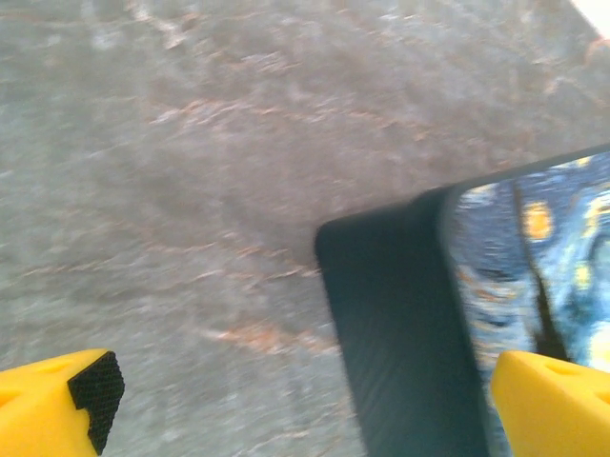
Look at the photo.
- how about pixel (30, 29), is it farther than 20 cm from the camera
Answer yes or no.
= No
- Depth estimate for pixel (160, 248), please. [cm] A rough figure will do. Number only.
= 14
- Does pixel (530, 151) fall at a range of less than 20 cm from the camera? Answer yes or no.
= No
- Next, the distance between pixel (30, 29) and pixel (18, 378). [cm] A rough figure will do. Number only.
= 12
